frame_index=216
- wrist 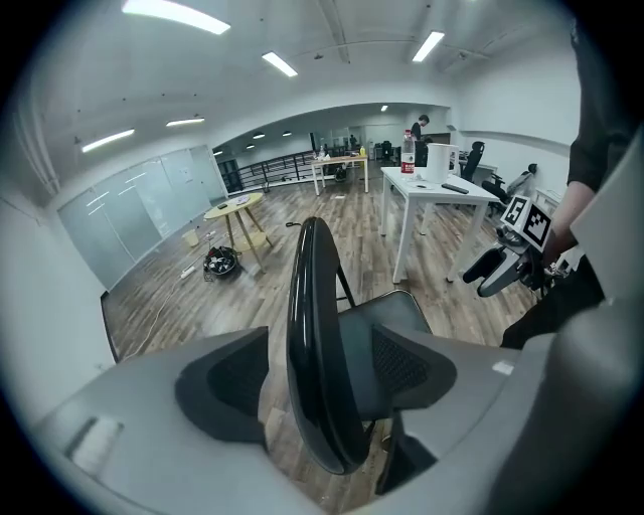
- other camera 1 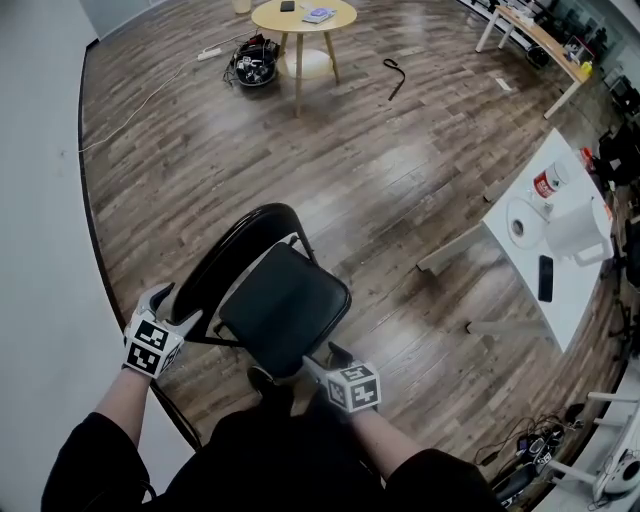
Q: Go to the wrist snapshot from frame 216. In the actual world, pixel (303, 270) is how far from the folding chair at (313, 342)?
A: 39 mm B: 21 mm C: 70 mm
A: C: 70 mm
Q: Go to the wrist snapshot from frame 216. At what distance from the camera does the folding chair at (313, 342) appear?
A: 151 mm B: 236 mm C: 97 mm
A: C: 97 mm
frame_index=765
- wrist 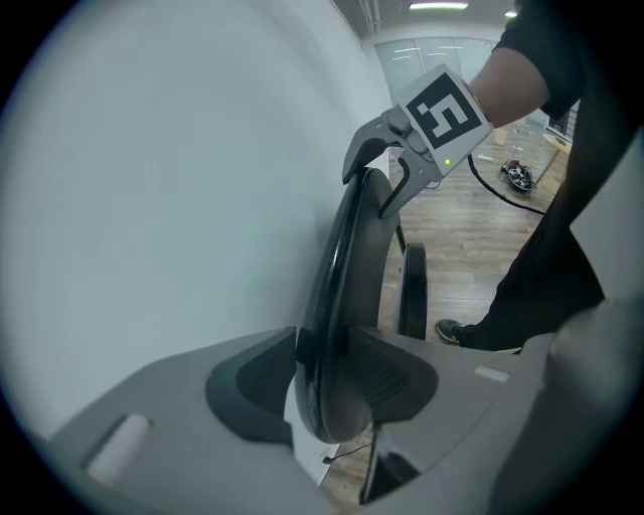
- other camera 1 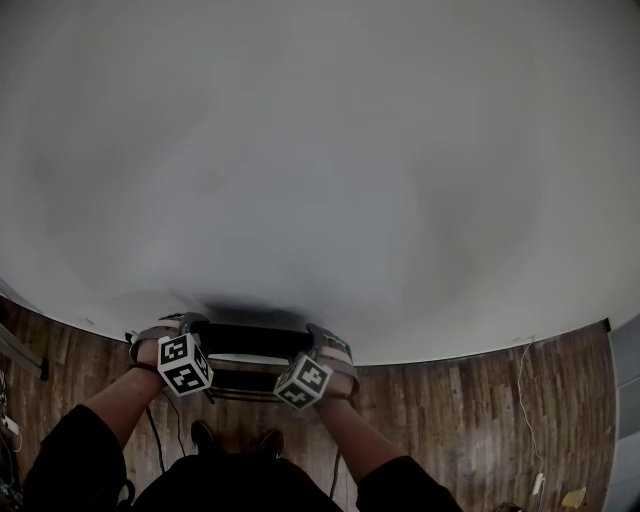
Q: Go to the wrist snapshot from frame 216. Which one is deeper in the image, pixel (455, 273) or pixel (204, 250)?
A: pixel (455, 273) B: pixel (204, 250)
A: B: pixel (204, 250)
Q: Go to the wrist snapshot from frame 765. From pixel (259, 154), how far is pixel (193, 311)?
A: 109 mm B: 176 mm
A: B: 176 mm
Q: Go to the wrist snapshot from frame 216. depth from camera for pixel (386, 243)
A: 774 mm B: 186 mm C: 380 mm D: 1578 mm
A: D: 1578 mm
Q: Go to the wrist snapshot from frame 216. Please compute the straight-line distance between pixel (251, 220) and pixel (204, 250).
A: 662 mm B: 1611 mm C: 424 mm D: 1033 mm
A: D: 1033 mm
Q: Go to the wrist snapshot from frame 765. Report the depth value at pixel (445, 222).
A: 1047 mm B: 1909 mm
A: A: 1047 mm
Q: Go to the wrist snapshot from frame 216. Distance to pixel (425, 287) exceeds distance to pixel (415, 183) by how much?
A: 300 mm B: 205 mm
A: A: 300 mm
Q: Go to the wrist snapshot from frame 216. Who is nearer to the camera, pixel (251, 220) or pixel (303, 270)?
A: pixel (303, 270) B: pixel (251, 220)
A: A: pixel (303, 270)
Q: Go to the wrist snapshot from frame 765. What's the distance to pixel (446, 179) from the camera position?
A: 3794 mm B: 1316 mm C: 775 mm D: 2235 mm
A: B: 1316 mm
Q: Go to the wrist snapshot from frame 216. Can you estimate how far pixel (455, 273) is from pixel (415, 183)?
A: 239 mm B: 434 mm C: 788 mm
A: C: 788 mm
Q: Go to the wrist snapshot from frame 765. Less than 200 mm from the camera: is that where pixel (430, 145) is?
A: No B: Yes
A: B: Yes
